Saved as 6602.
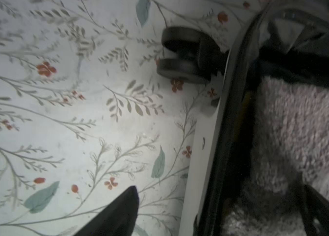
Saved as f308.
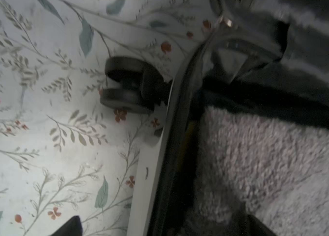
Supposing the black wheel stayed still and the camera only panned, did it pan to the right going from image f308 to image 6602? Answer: no
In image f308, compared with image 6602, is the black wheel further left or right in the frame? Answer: left
